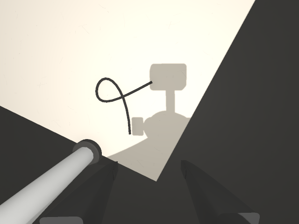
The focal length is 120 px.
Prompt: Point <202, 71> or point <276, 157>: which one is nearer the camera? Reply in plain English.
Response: Point <202, 71>, it seems.

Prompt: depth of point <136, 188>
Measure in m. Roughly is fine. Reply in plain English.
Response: Looks like 1.19 m.

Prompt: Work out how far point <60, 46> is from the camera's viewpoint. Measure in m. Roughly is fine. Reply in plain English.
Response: It's roughly 0.36 m from the lens.

